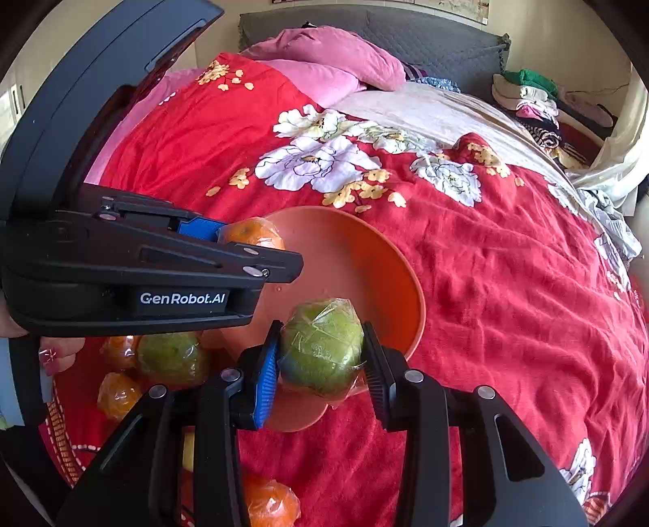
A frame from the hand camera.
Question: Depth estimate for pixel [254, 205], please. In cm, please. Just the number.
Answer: 23.7

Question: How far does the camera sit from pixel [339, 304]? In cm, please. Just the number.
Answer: 11.0

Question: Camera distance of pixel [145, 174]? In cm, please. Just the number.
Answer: 27.4

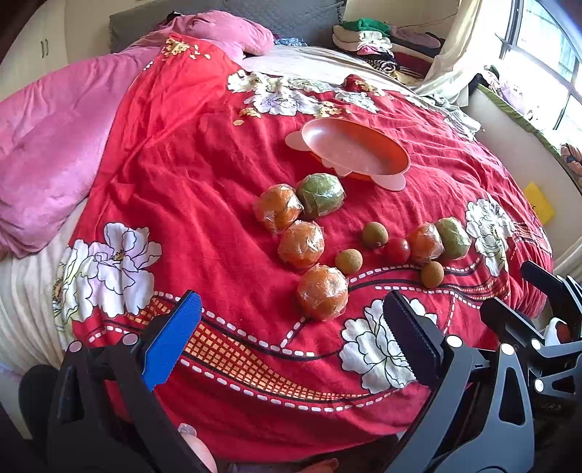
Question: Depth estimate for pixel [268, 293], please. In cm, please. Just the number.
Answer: 16.8

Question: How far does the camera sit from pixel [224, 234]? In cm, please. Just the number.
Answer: 18.9

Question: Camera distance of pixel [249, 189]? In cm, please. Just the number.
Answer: 23.7

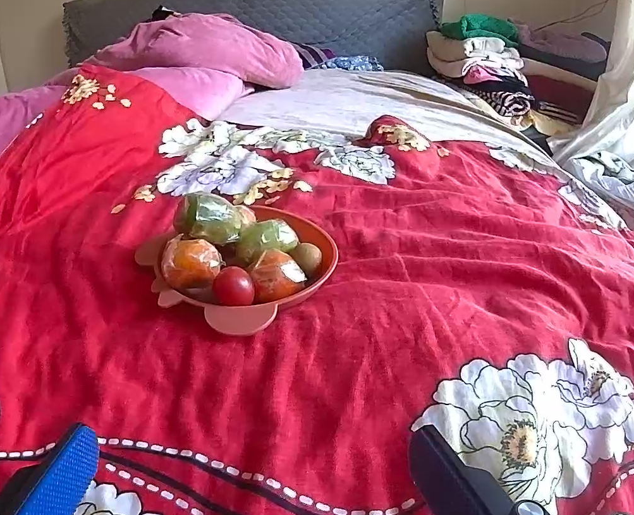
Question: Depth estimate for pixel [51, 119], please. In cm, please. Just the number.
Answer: 42.4

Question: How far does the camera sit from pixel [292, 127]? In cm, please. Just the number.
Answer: 71.1

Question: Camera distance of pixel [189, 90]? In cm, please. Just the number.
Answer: 68.5

